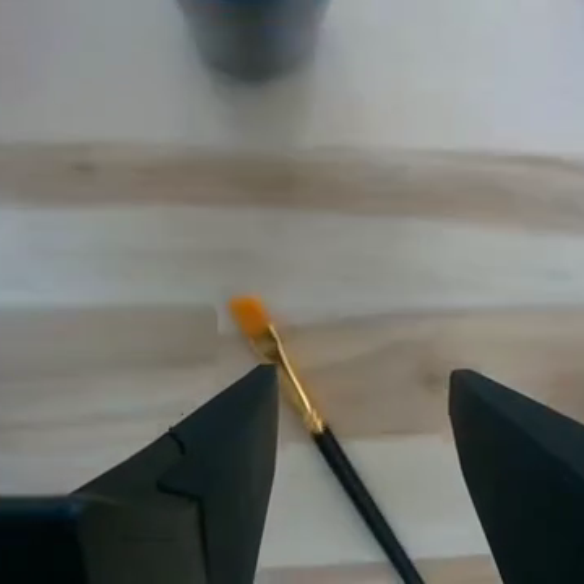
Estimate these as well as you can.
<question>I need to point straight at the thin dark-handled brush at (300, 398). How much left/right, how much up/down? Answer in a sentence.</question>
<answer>Translate 15 mm to the left and 27 mm down.</answer>
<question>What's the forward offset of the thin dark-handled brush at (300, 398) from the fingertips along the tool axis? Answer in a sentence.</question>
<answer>The thin dark-handled brush at (300, 398) is 41 mm ahead.</answer>
